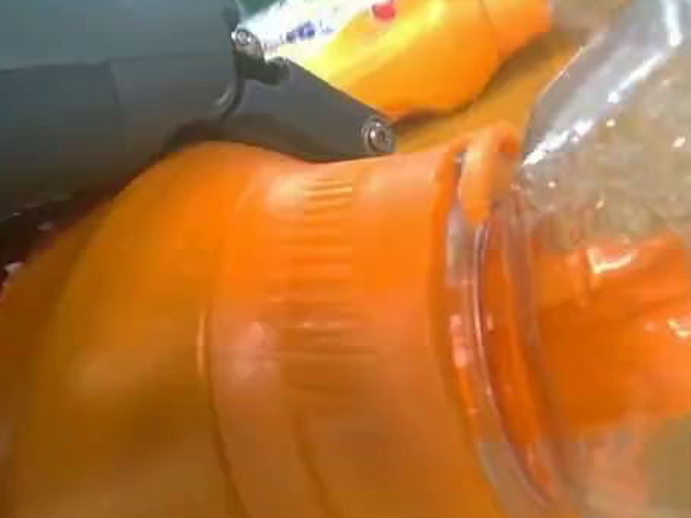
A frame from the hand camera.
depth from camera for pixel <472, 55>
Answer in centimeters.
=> About 32.7 cm
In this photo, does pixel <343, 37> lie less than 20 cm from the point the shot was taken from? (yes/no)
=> No
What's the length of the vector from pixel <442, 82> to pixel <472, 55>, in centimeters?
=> About 1.9 cm
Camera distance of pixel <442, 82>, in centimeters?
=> About 33.0 cm
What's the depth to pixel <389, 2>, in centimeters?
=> About 33.0 cm
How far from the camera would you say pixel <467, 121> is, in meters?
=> About 0.339 m
